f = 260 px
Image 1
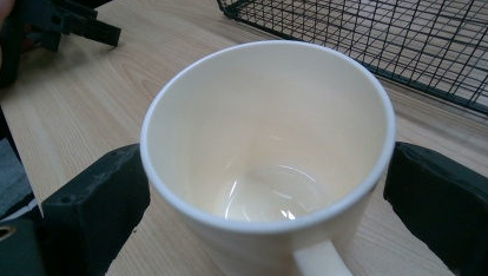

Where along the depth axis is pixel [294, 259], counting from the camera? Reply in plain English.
0.072 m, roughly.
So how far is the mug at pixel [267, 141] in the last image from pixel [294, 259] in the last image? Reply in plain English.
About 0.082 m.
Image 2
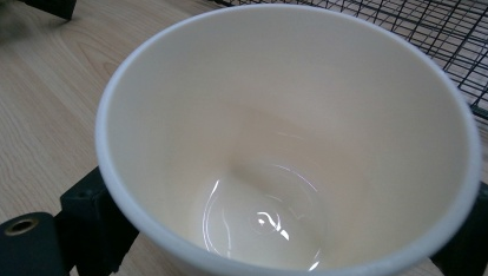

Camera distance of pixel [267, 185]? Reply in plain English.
The camera is 0.131 m from pixel [267, 185].
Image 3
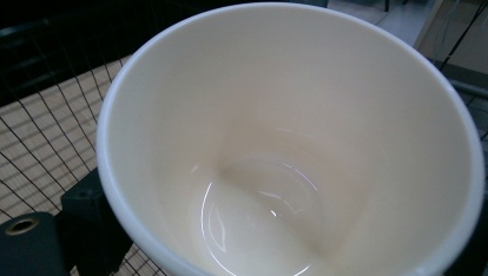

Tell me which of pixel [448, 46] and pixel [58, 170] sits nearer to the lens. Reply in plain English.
That's pixel [58, 170].
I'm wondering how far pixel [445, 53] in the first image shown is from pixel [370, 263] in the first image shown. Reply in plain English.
I'd say 0.175 m.
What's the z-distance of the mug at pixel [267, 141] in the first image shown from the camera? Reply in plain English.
Estimated at 0.147 m.
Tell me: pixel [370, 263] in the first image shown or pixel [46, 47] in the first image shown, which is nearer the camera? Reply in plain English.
Pixel [370, 263] in the first image shown is closer.
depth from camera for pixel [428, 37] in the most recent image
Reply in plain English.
1.266 m.
